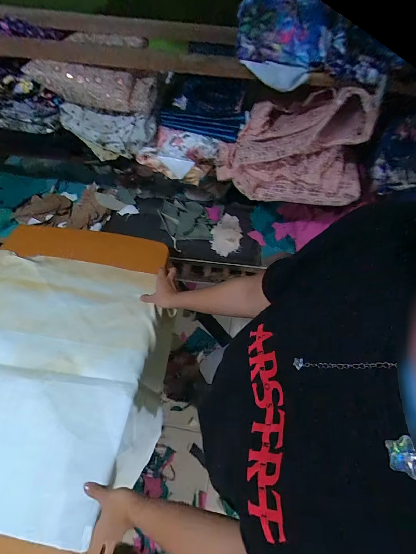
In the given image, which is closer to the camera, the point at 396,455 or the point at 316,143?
the point at 396,455

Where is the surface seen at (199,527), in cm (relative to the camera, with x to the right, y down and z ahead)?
(-1.0, 31.6, 34.0)

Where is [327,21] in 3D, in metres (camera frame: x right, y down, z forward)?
(0.190, -0.406, 0.428)

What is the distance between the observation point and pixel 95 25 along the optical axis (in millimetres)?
571

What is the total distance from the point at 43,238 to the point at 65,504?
61.2 cm

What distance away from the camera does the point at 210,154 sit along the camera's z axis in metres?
0.628

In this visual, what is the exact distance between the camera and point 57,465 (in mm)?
501

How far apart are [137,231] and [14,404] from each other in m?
0.561

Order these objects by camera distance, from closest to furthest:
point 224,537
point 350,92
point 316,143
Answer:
1. point 224,537
2. point 350,92
3. point 316,143

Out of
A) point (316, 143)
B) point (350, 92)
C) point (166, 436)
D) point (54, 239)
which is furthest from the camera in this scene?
point (166, 436)

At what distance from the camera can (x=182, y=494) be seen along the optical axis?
106.8 centimetres

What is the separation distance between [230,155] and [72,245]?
507 mm

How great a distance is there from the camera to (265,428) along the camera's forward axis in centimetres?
22.7

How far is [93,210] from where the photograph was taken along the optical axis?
0.904 metres

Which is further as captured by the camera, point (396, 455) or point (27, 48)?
point (27, 48)

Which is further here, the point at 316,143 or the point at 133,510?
the point at 316,143

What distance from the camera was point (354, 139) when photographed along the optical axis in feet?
1.815

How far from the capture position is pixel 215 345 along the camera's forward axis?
4.478ft

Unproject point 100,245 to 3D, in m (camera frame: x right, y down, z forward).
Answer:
(-0.312, -0.092, 0.784)

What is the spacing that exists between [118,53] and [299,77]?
33.4 centimetres

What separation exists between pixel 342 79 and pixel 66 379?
79.1cm

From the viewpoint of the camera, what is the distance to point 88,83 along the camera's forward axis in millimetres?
524

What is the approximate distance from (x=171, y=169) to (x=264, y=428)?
0.615m
